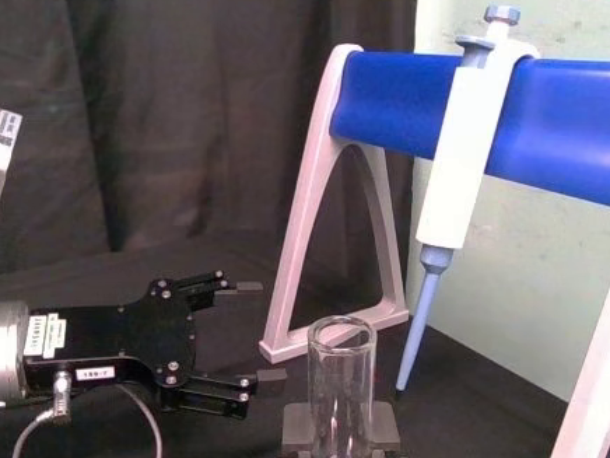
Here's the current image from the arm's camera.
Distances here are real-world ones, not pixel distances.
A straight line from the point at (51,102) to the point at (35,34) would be 0.08 metres long.
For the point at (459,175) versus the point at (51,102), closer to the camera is the point at (459,175).
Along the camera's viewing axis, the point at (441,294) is 0.95 metres out.
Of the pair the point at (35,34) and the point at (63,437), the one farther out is the point at (35,34).
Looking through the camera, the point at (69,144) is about 0.68 metres away.
